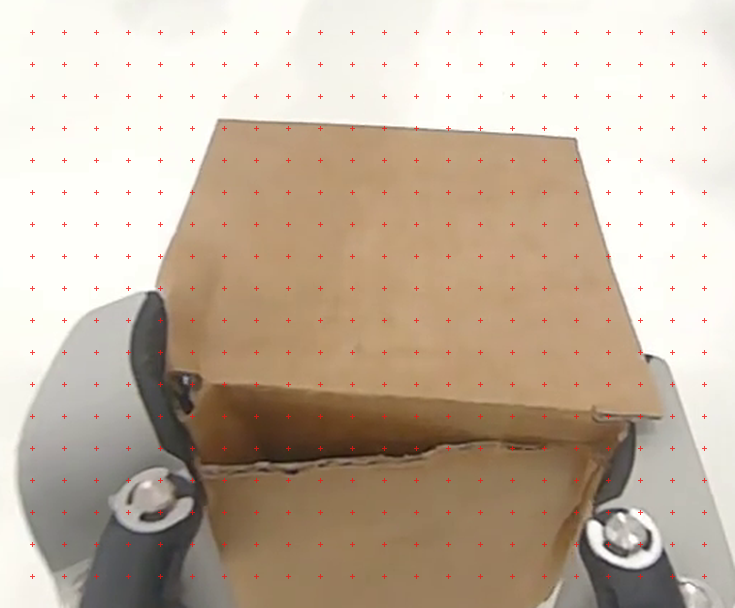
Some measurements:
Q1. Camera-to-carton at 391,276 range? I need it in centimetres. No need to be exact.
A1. 12

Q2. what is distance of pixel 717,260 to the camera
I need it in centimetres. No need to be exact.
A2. 24

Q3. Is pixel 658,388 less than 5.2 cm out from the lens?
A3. no

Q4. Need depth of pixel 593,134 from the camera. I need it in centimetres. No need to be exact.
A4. 28

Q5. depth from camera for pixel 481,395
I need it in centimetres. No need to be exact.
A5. 10

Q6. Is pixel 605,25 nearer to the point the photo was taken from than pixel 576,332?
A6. no

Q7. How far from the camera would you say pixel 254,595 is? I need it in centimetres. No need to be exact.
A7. 13

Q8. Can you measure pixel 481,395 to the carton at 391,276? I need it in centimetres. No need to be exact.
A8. 3

